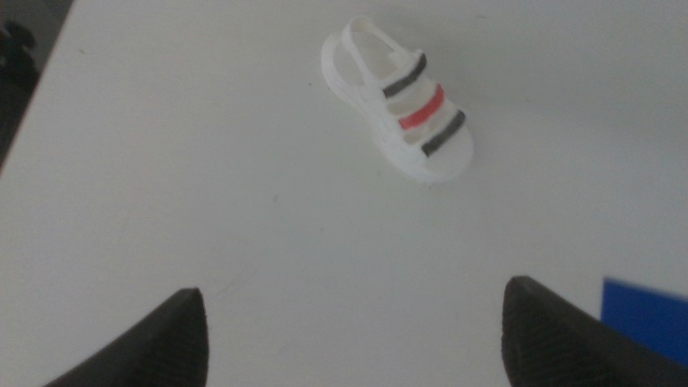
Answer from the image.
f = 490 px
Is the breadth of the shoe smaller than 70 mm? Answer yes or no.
yes
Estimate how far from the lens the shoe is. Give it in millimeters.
roughly 311 mm
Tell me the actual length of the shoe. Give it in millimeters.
roughly 126 mm
